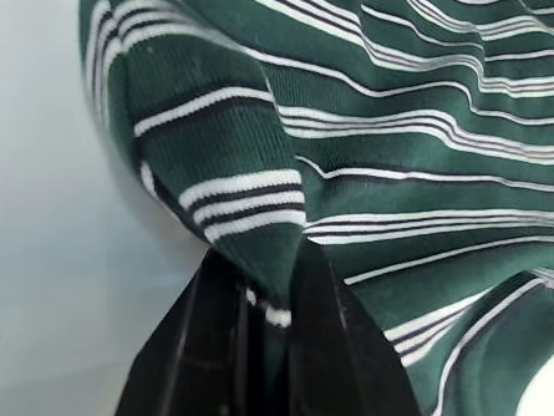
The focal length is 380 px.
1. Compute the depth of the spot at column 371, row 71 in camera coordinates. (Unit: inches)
roughly 6.6 in
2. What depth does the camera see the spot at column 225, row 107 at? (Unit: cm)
roughly 7.3 cm
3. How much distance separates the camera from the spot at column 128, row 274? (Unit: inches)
roughly 3.9 in
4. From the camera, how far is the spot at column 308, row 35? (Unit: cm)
roughly 14.2 cm
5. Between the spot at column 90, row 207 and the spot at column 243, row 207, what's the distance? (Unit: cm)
roughly 5.5 cm
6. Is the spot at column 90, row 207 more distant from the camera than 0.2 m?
no
